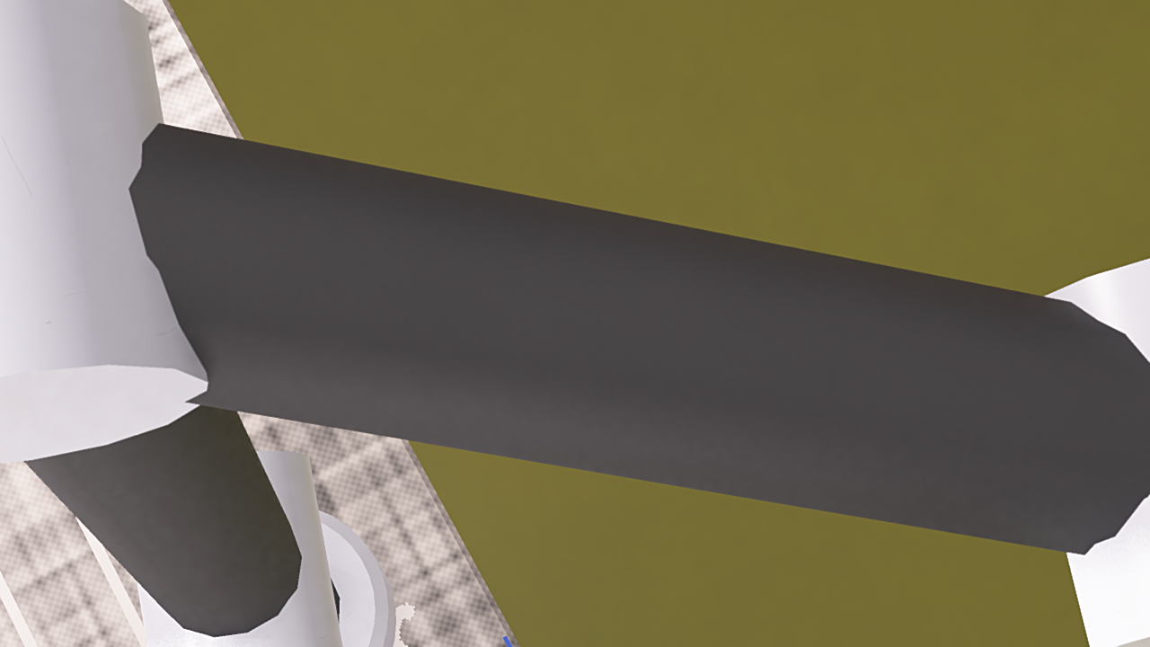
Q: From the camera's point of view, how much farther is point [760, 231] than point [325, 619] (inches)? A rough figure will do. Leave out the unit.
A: 40
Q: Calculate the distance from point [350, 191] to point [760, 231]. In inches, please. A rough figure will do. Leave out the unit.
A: 54
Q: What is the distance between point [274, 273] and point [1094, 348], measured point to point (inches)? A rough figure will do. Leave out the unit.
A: 5
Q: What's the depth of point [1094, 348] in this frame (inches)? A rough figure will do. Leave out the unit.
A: 17
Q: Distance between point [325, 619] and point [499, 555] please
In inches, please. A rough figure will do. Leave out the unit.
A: 39
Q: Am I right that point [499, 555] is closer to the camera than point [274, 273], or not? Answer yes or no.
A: no
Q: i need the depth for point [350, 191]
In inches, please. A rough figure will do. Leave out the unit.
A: 15
